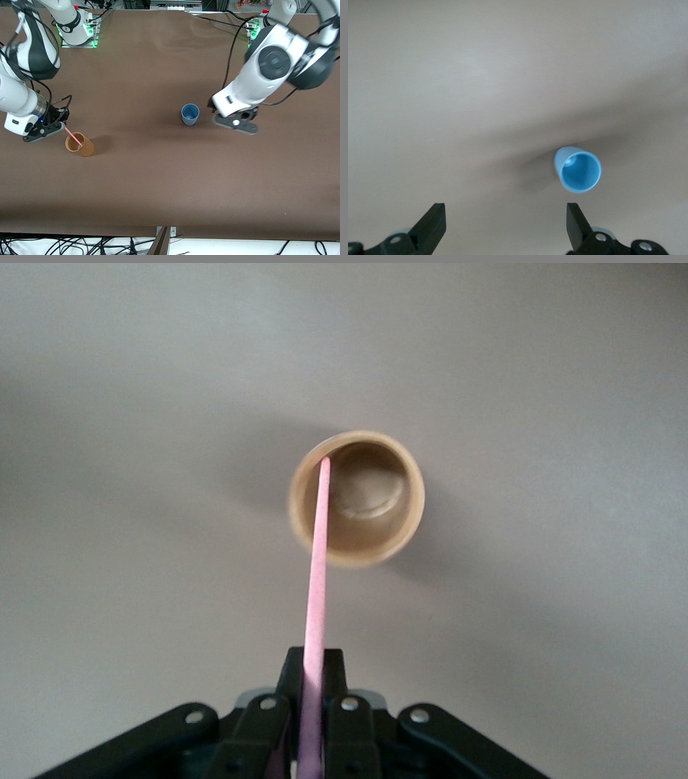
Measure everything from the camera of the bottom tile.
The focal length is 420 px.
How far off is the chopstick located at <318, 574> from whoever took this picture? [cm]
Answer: 17.8
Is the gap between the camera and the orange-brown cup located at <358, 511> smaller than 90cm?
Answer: yep
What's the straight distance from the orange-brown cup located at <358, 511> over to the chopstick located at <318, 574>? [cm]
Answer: 19.1
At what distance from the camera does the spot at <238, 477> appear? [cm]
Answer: 38.8
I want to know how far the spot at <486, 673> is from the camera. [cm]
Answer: 40.9
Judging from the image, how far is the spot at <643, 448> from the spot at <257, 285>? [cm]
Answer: 35.9
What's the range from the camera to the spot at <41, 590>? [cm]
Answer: 43.0
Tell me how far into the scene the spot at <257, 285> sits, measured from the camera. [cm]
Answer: 35.2
